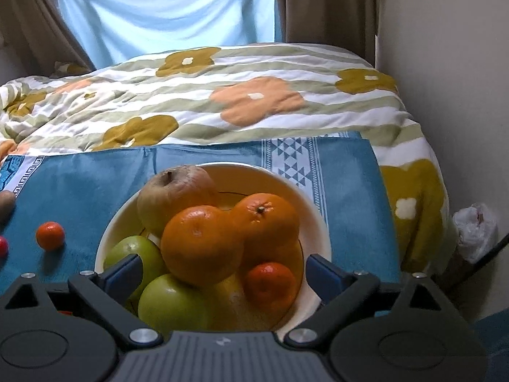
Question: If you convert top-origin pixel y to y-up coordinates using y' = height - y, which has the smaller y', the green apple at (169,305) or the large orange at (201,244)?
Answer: the green apple

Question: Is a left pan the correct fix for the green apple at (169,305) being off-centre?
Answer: yes

